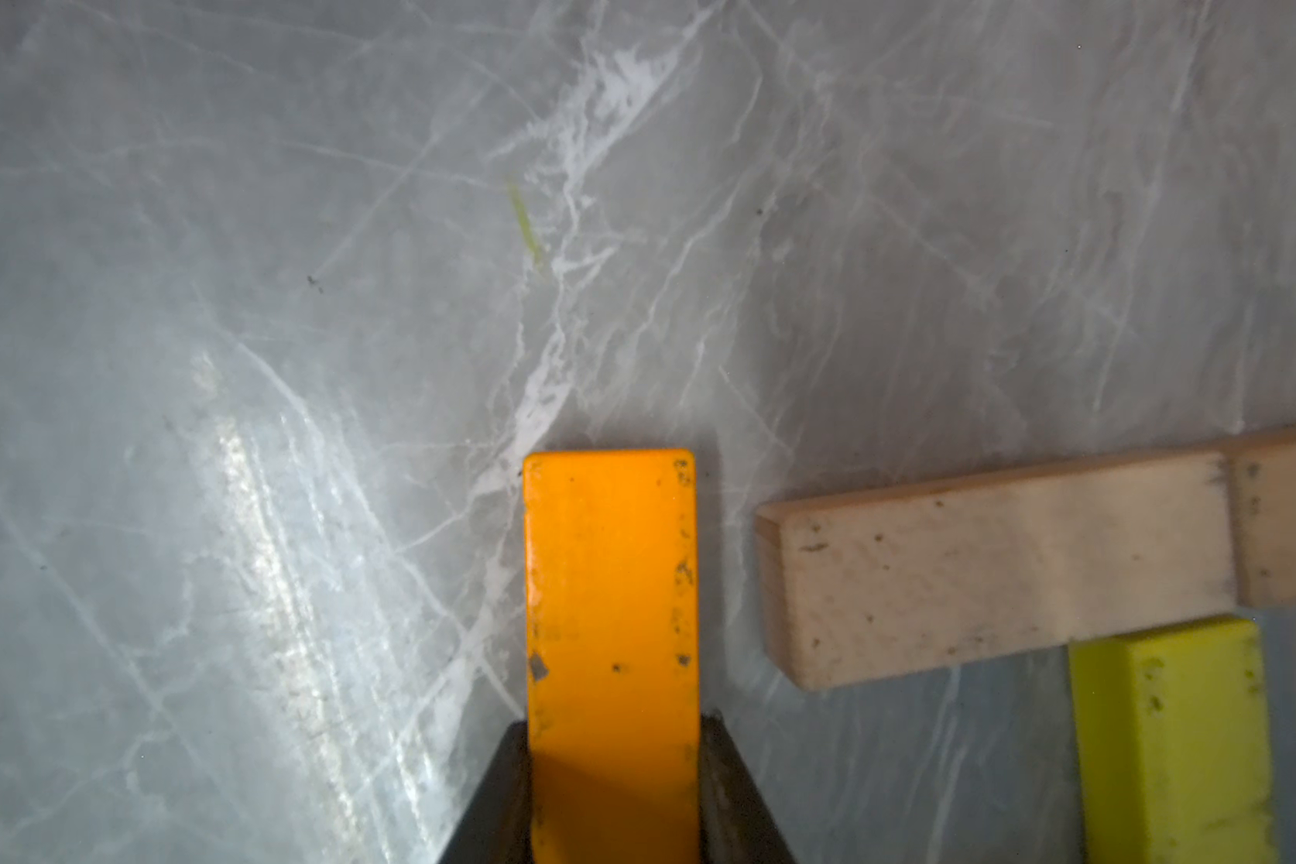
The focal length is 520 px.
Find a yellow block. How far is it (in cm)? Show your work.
Position in the image: (612, 505)
Edge pixels: (528, 692), (698, 689)
Apparent size = √((698 - 528)² + (692 - 689)²) = 170 px
Physical size ≈ 2.8 cm
Distance = focal length · physical size / apparent size = 520 · 2.8 / 170 = 8.6 cm
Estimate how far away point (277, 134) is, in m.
0.094
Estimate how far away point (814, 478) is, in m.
0.106
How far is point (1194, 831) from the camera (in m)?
0.101
